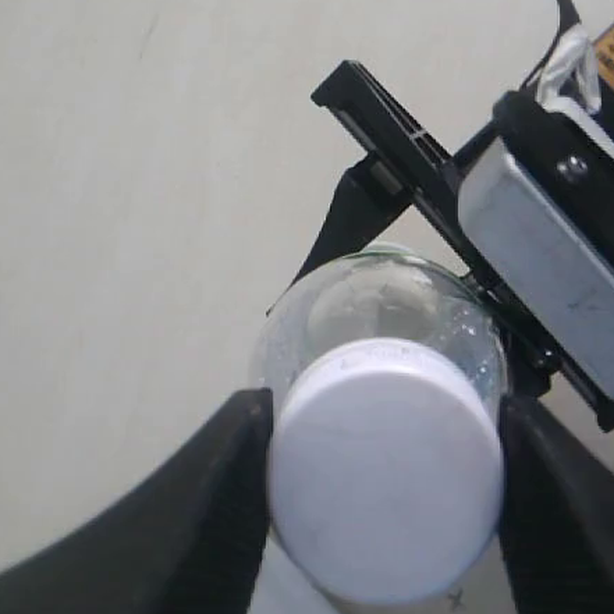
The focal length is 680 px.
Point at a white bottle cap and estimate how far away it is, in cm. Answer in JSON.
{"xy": [389, 467], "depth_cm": 9.7}
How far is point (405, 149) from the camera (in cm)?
23.6
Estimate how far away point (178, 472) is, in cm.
8.7
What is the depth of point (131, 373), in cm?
36.2
